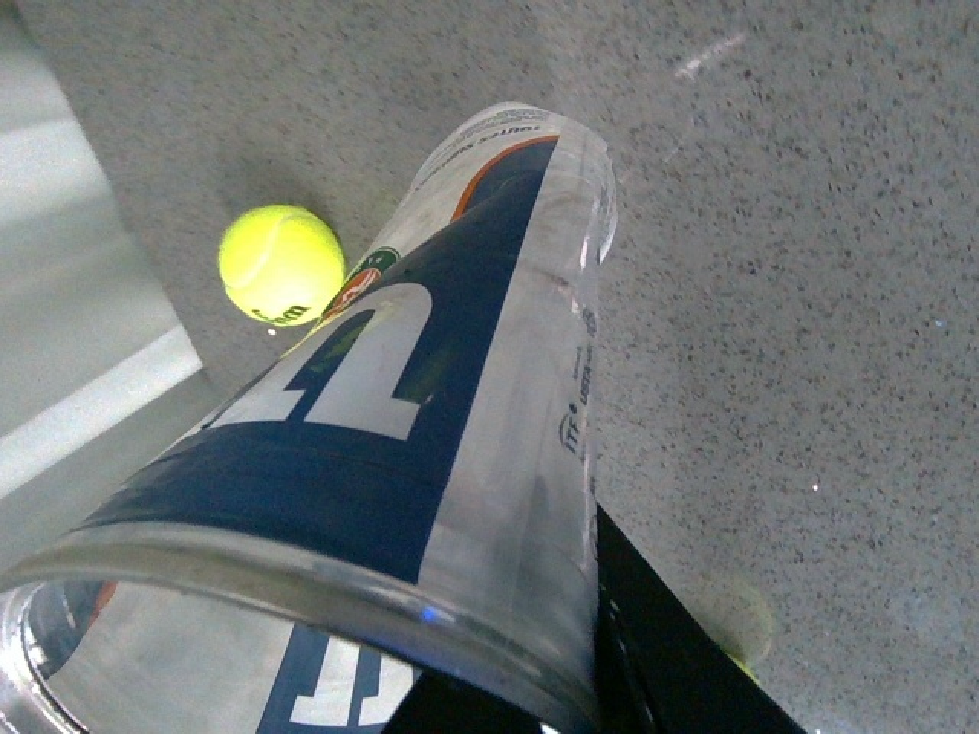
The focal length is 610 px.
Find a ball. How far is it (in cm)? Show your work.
Location: (280, 256)
Opposite edges: (219, 265), (343, 265)
Size in pixels = 343 - 219 = 124 px
Real size ≈ 6.5 cm
Distance from the camera = focal length × real size / size in pixels = 610 × 6.5 / 124 = 32.0 cm
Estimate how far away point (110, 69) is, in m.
0.371
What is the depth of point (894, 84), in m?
0.218
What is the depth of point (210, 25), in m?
0.325
